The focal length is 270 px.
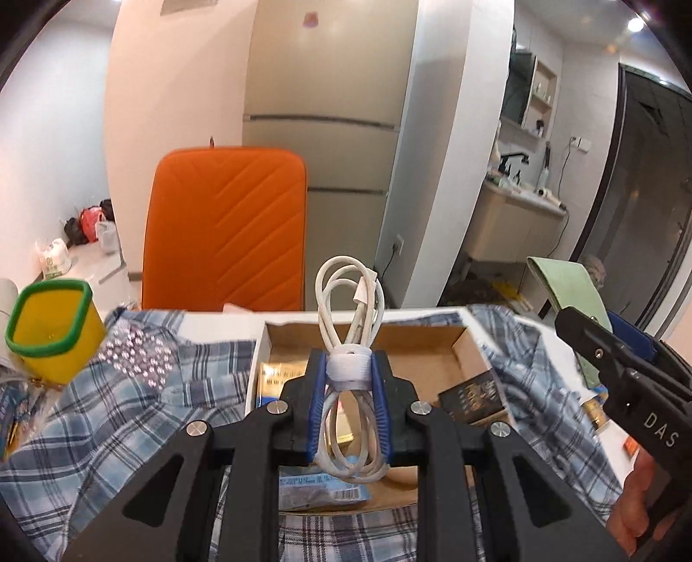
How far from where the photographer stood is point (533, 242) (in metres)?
1.310

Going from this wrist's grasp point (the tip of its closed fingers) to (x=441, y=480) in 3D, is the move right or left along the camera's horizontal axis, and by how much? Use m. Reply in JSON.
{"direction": "right", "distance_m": 0.022}

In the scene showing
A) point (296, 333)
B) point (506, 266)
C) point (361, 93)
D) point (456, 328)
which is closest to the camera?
point (296, 333)

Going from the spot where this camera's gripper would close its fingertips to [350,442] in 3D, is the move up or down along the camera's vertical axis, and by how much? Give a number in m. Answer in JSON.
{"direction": "down", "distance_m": 0.093}

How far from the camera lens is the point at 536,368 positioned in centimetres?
29.2

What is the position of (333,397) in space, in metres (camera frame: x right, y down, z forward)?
(-0.005, 0.049, 0.112)

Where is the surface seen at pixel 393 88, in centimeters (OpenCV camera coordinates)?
(15.8, -64.8, 67.1)

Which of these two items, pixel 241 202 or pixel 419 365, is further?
pixel 241 202

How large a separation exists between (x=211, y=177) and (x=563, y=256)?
204.0cm

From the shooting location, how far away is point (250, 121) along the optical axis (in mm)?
657

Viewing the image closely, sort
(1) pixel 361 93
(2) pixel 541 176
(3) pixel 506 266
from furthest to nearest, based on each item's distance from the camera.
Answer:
(3) pixel 506 266 > (2) pixel 541 176 > (1) pixel 361 93

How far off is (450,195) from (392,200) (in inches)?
17.60

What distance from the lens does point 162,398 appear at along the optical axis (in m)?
0.202

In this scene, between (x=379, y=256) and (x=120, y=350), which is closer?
(x=120, y=350)

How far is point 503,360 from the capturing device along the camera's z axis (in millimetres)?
311

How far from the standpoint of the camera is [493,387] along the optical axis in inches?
8.41

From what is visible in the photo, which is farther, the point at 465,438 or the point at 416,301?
the point at 416,301

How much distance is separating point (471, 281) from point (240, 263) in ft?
5.981

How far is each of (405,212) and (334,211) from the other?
537mm

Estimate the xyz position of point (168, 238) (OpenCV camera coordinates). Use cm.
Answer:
(-36.6, -10.4, 45.6)

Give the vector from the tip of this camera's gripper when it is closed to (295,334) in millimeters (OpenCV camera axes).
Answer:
(-51, 13, 141)

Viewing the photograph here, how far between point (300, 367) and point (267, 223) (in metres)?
0.309

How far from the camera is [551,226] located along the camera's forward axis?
4.120ft

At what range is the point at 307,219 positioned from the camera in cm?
91.0

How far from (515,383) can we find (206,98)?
1489mm

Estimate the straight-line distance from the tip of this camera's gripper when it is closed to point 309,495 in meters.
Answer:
0.116

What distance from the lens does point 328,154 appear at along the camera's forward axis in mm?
780
